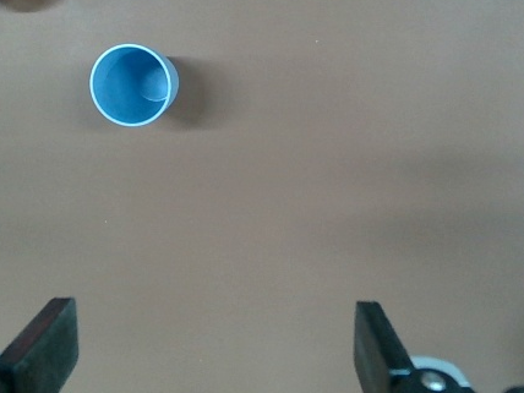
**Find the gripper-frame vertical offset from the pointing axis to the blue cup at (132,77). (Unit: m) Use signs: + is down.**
-0.087

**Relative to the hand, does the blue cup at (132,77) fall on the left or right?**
left

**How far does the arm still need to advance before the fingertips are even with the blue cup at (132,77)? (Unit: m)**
0.395

